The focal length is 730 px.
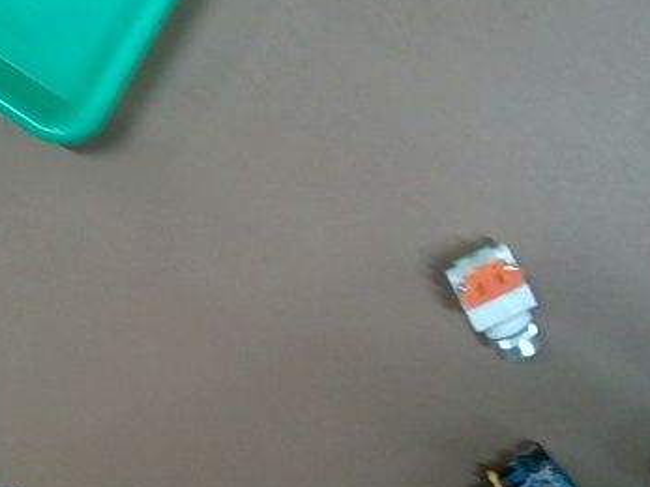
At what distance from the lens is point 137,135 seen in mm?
415

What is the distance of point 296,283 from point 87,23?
0.623 ft

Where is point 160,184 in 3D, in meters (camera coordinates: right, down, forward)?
(-0.097, -0.034, 0.422)

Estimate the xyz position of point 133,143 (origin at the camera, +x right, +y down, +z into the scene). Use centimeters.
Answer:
(-11.0, -5.8, 41.6)

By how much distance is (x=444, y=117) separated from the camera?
412mm

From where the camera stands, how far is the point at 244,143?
1.364ft

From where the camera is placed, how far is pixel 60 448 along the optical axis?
18.34 inches

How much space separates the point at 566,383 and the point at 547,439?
4.0 centimetres

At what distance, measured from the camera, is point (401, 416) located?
0.459 m

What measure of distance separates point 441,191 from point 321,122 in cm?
8.0

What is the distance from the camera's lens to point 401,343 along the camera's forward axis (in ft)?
1.465

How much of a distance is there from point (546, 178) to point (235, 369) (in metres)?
0.218

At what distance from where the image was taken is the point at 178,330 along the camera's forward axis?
445mm

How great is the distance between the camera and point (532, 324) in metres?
0.421

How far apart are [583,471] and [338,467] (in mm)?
157

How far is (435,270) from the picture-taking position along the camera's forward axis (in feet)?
1.426

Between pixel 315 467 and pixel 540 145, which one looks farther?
pixel 315 467

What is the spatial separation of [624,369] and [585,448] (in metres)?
0.057

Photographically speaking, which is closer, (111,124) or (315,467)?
(111,124)

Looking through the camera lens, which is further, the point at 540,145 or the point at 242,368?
the point at 242,368

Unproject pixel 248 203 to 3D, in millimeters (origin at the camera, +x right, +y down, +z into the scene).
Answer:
(-45, -23, 425)
